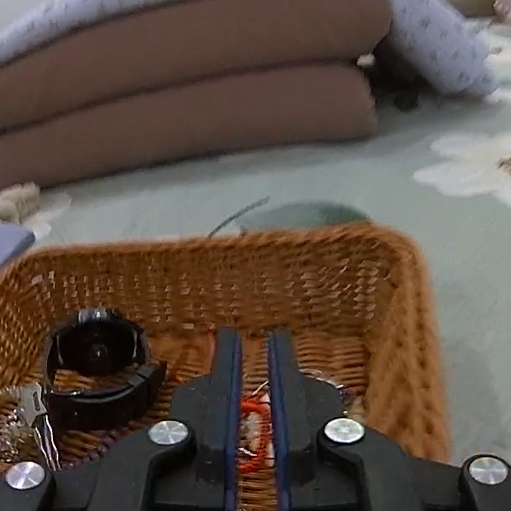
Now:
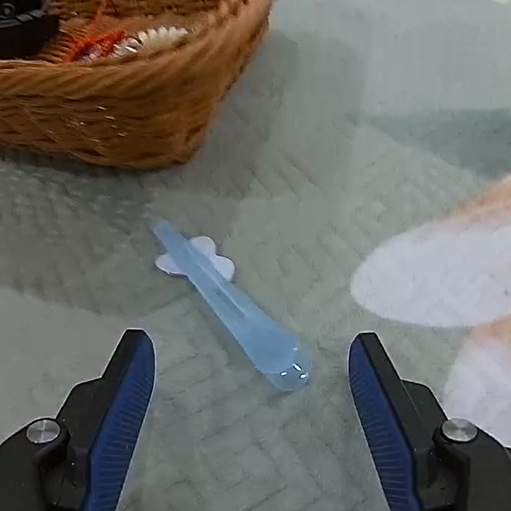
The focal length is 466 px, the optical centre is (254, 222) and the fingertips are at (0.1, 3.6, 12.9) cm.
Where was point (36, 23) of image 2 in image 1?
[147, 383]
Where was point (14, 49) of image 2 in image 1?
[127, 413]
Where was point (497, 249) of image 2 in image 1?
out of view
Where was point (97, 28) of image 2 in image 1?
[200, 356]
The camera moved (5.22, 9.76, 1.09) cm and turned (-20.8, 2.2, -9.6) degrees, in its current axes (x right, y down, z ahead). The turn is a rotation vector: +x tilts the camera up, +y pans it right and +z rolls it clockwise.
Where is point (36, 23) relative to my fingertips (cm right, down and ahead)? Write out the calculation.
Same point in image 1: (147, 383)
Lens distortion: too large to triangulate
Depth by eye ≈ 21.9 cm
Right of the camera ≈ -12.0 cm
Down from the camera ≈ -11.0 cm
From the fingertips = (right, down, depth) - fingertips = (-12.0, -11.0, 21.9) - (0.1, 3.6, 12.9) = (-12.1, -14.6, 9.0) cm
Is that point where the fingertips would close? no
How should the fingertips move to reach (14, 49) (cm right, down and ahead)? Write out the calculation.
Same point in image 1: (127, 413)
Lens distortion: too large to triangulate
Depth by eye ≈ 21.6 cm
Right of the camera ≈ -13.0 cm
Down from the camera ≈ -9.4 cm
From the fingertips = (right, down, depth) - fingertips = (-13.0, -9.4, 21.6) - (0.1, 3.6, 12.9) = (-13.1, -13.0, 8.7) cm
Is that point where the fingertips would close? no
